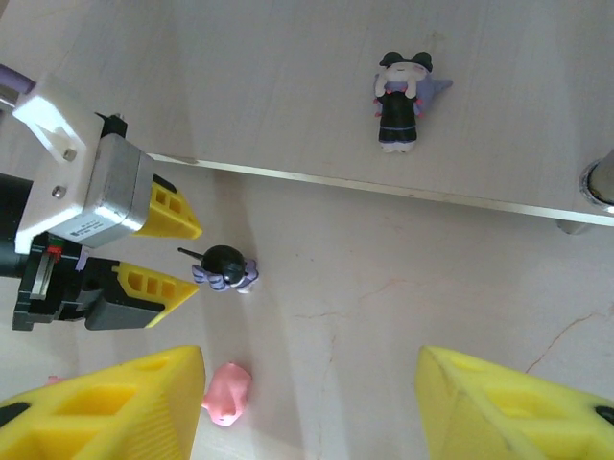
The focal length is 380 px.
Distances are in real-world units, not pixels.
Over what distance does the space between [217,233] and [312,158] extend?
13.7cm

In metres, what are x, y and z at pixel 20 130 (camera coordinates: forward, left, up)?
(0.510, 0.389, 0.136)

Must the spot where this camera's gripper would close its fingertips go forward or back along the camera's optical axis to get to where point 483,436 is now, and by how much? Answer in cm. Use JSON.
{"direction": "back", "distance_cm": 3.3}

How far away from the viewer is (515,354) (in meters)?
0.25

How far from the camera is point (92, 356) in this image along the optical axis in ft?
1.22

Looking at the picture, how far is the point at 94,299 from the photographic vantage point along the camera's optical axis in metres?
0.21

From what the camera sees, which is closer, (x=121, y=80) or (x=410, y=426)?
(x=410, y=426)

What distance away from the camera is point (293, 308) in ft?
1.03

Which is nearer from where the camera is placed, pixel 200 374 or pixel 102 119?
pixel 200 374

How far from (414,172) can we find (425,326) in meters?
0.11

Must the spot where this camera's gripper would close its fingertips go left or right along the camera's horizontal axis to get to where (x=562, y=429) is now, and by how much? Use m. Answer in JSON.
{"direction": "right", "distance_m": 0.038}

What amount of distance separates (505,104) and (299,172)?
0.450 ft

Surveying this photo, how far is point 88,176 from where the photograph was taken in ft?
0.54

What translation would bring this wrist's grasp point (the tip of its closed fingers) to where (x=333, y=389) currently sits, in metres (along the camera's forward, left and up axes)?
(0.192, -0.020, -0.088)

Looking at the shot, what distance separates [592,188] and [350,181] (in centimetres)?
13.4

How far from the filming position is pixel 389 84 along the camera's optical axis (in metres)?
0.22

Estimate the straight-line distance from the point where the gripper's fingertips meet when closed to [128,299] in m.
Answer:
0.16

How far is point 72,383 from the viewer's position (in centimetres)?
7.1

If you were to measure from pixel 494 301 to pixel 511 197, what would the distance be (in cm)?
8.5

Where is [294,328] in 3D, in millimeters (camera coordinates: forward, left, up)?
(308, 9, -80)

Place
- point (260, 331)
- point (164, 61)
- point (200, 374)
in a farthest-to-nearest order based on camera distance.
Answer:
point (164, 61)
point (260, 331)
point (200, 374)

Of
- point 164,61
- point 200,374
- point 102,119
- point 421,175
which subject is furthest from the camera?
point 164,61

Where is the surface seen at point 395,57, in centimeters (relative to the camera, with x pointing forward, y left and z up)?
(23.2, -5.6, 10.6)

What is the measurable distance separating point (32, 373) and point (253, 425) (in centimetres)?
26.4

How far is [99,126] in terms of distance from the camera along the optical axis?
17.5 centimetres

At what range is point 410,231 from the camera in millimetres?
296
